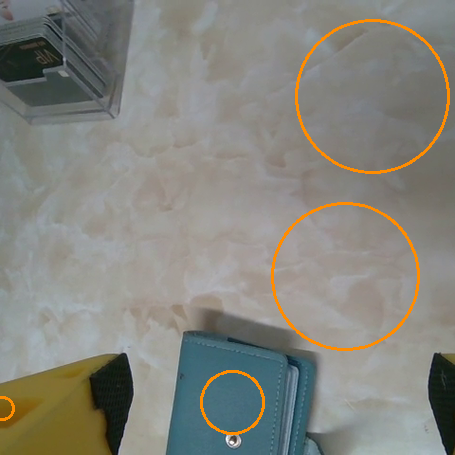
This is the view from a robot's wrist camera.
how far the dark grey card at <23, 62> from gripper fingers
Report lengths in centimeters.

29.5 cm

